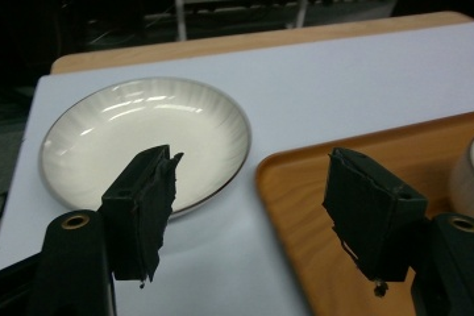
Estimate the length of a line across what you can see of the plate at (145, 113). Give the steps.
Actual size ≈ 17.9 cm
Edge pixels: (44, 140), (249, 148)
Size in pixels = √((249 − 44)² + (148 − 140)²) = 205 px
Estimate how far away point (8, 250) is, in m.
0.21
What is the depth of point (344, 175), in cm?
9.0
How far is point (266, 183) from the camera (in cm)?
25.2
